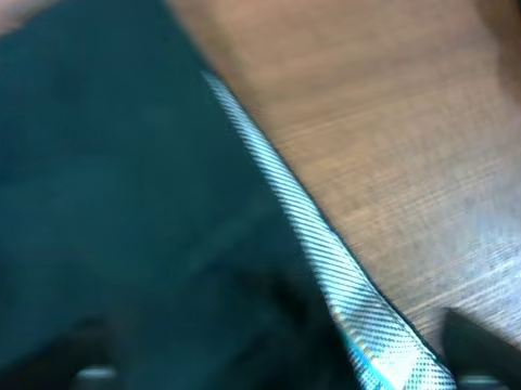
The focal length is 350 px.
Prompt: Say whether the dark fabric located at (118, 228) is left of the gripper. Write 1 for yes and 0 for no.
Response: 1

Prompt: How far past the fingertips, in the pointing direction, is the dark fabric located at (118, 228)? No need to be exact.
Response: 5 cm forward.

